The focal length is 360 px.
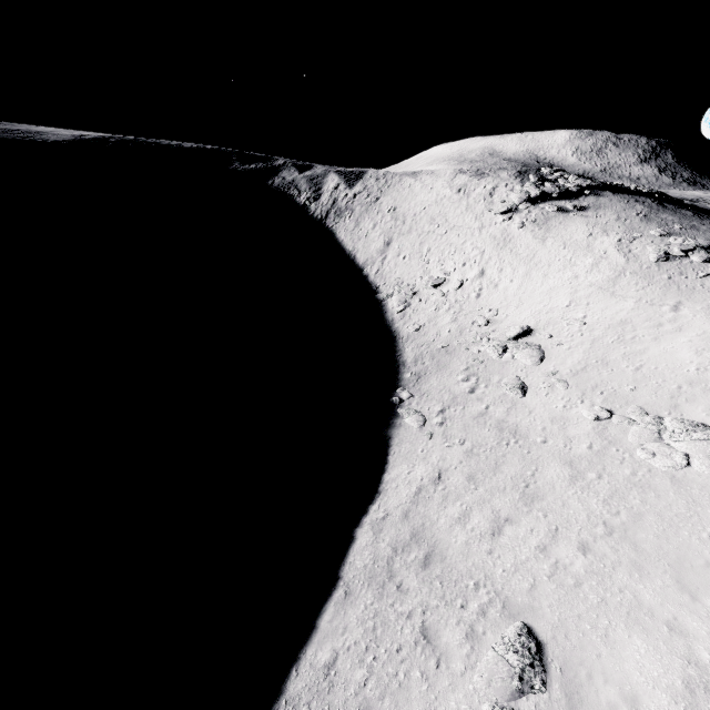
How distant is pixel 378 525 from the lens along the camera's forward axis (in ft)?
39.3

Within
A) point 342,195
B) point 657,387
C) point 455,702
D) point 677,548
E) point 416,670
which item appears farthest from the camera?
point 342,195

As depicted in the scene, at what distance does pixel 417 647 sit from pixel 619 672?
4.06 m

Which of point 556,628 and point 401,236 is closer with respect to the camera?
point 556,628

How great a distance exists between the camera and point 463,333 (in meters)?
24.2

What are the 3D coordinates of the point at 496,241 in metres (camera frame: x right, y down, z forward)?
(12.05, -9.69, 30.25)

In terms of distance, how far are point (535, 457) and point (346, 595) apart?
8.77 m

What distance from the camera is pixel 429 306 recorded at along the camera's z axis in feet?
90.3

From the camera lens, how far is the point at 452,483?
13.5 metres

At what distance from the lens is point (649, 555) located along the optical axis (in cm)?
940

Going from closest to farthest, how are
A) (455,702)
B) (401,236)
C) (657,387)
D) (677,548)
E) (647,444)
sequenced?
(455,702) < (677,548) < (647,444) < (657,387) < (401,236)

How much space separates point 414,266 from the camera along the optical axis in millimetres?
31672

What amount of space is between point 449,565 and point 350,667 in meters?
3.79

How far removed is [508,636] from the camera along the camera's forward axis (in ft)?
26.6

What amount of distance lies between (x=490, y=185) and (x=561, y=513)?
33.4m

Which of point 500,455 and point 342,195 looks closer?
point 500,455

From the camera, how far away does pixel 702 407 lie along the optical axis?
45.4 ft

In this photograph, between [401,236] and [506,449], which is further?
[401,236]

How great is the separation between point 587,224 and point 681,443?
22.5 metres

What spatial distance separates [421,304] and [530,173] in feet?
71.2

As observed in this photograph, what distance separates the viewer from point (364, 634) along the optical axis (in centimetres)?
859

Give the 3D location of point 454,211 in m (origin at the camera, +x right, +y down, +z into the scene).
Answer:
(9.61, -13.91, 34.38)

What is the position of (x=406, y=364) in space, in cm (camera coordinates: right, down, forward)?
(329, 60, 2267)
